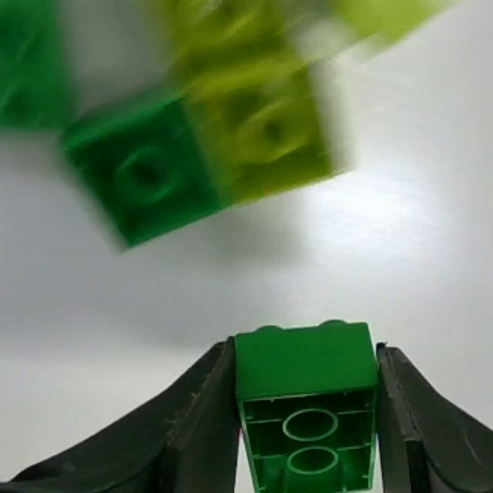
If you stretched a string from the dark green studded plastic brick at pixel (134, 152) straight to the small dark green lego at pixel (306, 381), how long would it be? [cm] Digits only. 7.0
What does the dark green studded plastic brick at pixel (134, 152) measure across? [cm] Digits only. 2.9
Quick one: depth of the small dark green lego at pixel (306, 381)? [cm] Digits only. 12.9
